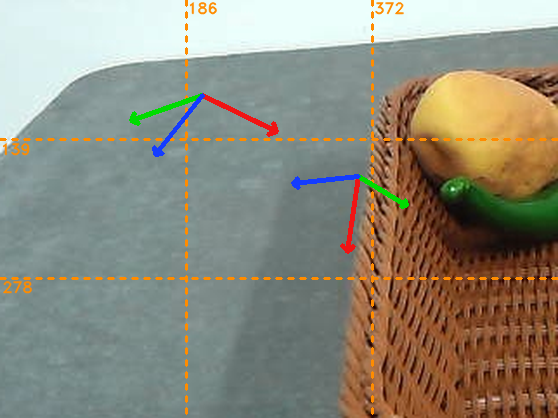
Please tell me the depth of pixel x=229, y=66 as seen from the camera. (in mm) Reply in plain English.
Measured from the camera, pixel x=229, y=66 is 725 millimetres away.
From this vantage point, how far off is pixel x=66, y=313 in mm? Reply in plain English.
From where the picture was taken, pixel x=66, y=313 is about 391 millimetres away.
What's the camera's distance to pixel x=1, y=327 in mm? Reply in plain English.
From the lens, pixel x=1, y=327 is about 390 millimetres away.
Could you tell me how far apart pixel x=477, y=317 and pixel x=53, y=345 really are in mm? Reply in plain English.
The real-world distance between pixel x=477, y=317 and pixel x=53, y=345 is approximately 193 millimetres.
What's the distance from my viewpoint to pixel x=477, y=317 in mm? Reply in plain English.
As far as I can tell, pixel x=477, y=317 is 323 millimetres from the camera.
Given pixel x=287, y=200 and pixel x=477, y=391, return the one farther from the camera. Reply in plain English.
As for pixel x=287, y=200 and pixel x=477, y=391, the farther away is pixel x=287, y=200.
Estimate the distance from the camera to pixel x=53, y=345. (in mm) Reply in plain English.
Relative to the camera, pixel x=53, y=345 sits at a depth of 368 millimetres.
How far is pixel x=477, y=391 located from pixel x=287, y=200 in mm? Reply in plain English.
The distance from pixel x=477, y=391 to pixel x=287, y=200 is 208 millimetres.
